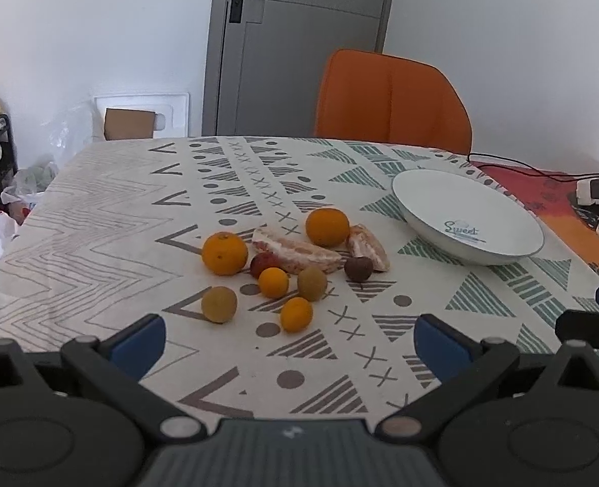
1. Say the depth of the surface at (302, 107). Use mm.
1789
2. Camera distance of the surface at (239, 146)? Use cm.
56
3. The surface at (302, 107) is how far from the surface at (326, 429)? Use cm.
187
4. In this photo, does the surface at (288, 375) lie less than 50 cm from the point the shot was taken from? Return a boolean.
true
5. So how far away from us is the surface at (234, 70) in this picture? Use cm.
159
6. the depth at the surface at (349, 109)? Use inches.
33
